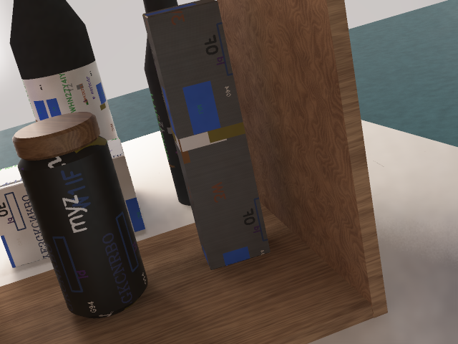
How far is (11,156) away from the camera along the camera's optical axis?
151.46 inches

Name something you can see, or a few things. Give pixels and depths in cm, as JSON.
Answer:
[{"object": "box", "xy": [208, 130], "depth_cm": 41.3}]

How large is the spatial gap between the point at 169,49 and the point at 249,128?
136mm

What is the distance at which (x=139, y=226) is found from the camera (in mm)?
564

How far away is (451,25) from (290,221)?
481.6cm

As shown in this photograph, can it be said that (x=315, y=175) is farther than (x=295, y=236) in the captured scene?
No

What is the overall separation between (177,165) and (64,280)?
0.672 feet

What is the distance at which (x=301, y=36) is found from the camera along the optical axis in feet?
1.136

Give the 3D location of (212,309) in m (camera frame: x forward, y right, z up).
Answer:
(0.397, -0.011, -0.091)

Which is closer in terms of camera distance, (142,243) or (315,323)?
(315,323)

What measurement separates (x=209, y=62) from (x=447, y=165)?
0.275 metres

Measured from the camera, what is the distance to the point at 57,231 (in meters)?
0.389

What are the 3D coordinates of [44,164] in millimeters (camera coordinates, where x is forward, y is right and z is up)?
(374, -115, 5)

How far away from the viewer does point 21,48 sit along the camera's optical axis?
0.574 meters

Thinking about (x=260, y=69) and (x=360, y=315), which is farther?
(x=260, y=69)

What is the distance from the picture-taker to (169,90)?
399mm

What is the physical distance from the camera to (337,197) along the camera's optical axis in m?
0.367

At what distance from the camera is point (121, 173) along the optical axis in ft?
1.789
